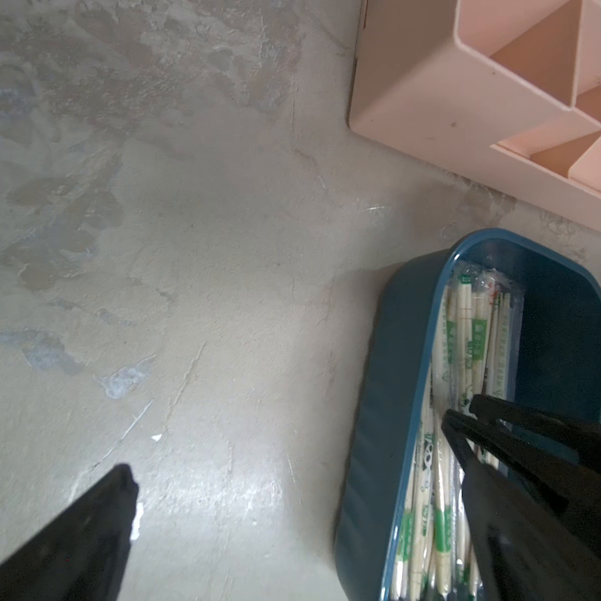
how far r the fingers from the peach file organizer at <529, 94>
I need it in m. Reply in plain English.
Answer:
About 0.187 m.
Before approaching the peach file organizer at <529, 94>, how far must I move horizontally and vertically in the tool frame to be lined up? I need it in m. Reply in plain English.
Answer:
It's 0.107 m to the right and 0.095 m up.
